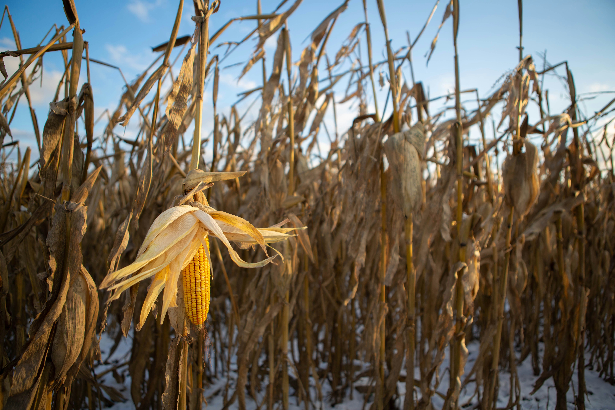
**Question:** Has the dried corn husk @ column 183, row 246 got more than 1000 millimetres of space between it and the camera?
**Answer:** no

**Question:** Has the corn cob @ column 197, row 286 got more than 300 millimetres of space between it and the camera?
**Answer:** yes

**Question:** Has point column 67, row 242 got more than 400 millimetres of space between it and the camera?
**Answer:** yes

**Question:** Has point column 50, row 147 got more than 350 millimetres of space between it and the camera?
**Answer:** yes

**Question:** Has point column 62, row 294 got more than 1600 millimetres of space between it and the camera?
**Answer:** no

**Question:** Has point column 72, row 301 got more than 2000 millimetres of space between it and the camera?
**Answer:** no

